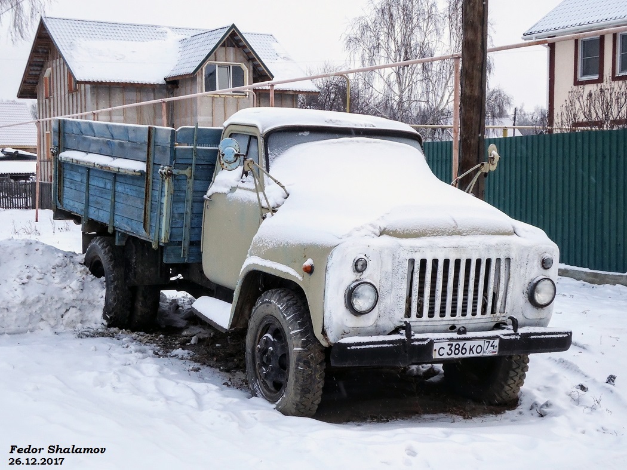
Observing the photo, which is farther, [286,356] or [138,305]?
[138,305]

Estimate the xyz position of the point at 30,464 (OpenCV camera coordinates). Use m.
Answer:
(-1.39, 1.13, 3.63)

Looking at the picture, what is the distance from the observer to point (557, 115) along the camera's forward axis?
62.3ft

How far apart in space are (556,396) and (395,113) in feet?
83.4

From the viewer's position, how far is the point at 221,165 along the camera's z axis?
5.25 m

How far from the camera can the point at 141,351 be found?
6629mm

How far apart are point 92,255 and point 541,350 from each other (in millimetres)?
5026

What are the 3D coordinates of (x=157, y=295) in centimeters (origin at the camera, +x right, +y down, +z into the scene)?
(-163, 64, 770)

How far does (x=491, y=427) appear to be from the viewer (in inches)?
187

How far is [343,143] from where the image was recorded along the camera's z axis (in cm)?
584

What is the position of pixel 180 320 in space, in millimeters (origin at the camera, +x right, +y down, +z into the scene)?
(-1506, 970, 8328)

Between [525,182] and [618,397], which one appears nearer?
[618,397]

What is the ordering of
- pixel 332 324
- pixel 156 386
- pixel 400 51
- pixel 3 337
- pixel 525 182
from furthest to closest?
pixel 400 51
pixel 525 182
pixel 3 337
pixel 156 386
pixel 332 324

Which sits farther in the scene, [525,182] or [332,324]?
[525,182]

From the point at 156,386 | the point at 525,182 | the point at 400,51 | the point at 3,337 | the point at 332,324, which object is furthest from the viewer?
the point at 400,51

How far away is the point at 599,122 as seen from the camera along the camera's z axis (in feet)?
47.8

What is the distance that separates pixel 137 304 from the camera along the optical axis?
7.65 m

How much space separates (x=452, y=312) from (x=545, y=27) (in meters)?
19.1

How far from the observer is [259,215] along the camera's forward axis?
546cm

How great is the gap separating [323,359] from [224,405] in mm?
798

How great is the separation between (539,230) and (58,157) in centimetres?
576

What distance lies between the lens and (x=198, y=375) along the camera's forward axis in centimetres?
590

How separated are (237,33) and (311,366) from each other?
76.9 feet
